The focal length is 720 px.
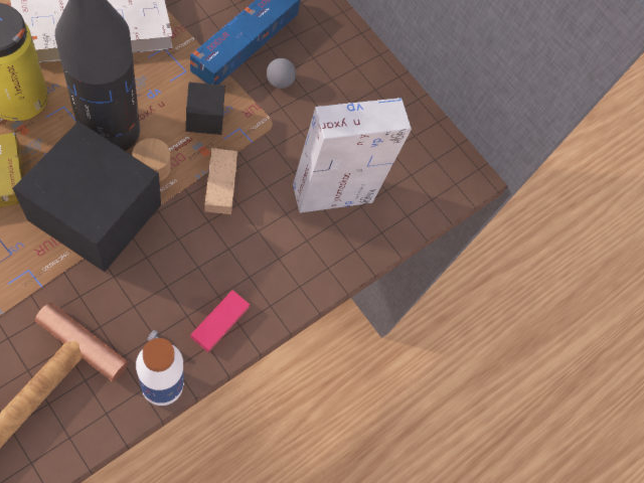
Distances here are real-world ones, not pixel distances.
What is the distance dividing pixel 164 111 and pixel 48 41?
0.556 ft

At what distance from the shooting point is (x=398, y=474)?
153.6cm

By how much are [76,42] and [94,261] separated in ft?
0.812

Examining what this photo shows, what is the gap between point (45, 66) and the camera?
3.089 ft

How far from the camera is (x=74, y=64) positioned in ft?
2.445

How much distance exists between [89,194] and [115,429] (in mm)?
257

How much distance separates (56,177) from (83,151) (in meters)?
0.042

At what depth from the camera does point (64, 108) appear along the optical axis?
0.922m

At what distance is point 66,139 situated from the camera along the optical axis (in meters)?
0.813

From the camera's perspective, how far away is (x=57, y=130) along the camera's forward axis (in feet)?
2.980

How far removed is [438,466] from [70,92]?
3.693 feet

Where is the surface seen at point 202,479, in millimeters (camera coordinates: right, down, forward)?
(-242, 482, 1464)

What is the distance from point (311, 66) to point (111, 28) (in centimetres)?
35.1

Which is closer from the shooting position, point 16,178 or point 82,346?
point 82,346

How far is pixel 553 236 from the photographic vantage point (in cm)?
183.7

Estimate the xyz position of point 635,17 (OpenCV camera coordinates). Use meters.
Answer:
(0.302, -0.216, 0.701)

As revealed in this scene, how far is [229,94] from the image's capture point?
97.4 cm

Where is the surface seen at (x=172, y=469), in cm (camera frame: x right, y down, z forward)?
(-30.3, 46.1, 146.2)

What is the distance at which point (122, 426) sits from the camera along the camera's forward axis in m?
0.783
